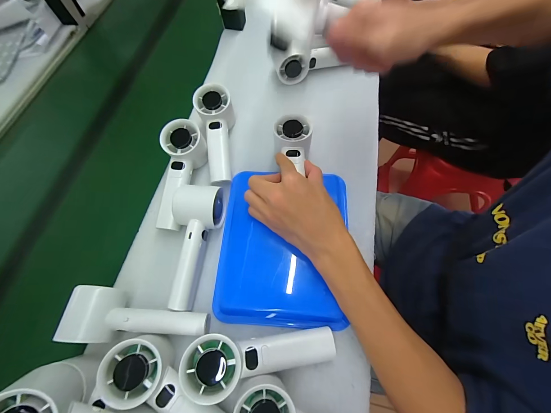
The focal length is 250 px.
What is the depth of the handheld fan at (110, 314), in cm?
28.4
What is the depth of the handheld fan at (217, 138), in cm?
39.9
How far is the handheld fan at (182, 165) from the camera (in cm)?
36.9
